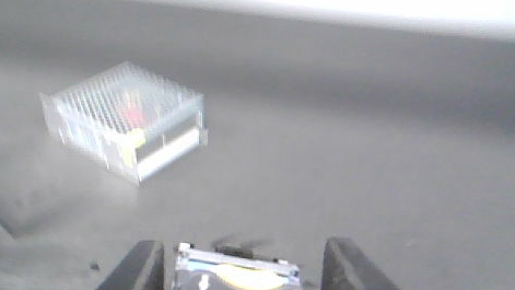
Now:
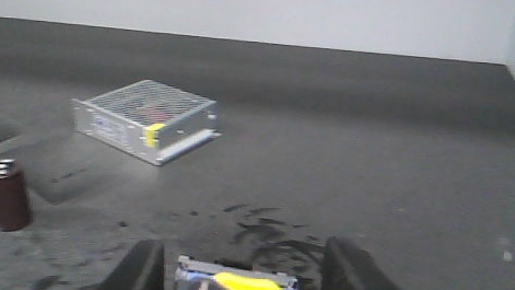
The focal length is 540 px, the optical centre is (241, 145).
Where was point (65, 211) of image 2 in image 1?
[29, 249]
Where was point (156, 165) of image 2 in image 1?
[135, 183]
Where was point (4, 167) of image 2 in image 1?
out of view
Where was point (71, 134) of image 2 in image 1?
[40, 136]
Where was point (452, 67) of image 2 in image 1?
[462, 45]
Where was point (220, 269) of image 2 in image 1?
moved
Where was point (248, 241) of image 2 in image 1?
hidden
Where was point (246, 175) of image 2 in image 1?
[236, 196]
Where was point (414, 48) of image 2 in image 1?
[422, 22]
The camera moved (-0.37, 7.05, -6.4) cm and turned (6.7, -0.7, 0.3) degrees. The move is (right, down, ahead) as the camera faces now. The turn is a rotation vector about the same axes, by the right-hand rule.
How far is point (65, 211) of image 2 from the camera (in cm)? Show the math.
Same point in image 1: (29, 249)
Lens distortion: small
Without the rotation = (29, 249) rotated by (-6.7, 0.7, -0.3) degrees = (31, 317)
Parallax in y = 317 - 211 = 106 px
Pixels from centre = 317 - 145 = 172 px
Depth = (focal length × move down - pixels from centre × move ahead) / parallax = (540 × 7.05 - 172 × (-6.4)) / 106 = (3807 - (-1100.8)) / 106 = 4907.8 / 106 = 46.3 cm
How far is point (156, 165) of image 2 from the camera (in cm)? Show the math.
Same point in image 1: (135, 183)
Lens distortion: small
Without the rotation = (135, 183) rotated by (-6.7, 0.7, -0.3) degrees = (141, 248)
Parallax in y = 248 - 165 = 83 px
Pixels from centre = 248 - 145 = 103 px
Depth = (focal length × move down - pixels from centre × move ahead) / parallax = (540 × 7.05 - 103 × (-6.4)) / 83 = (3807 - (-659.2)) / 83 = 4466.2 / 83 = 53.8 cm
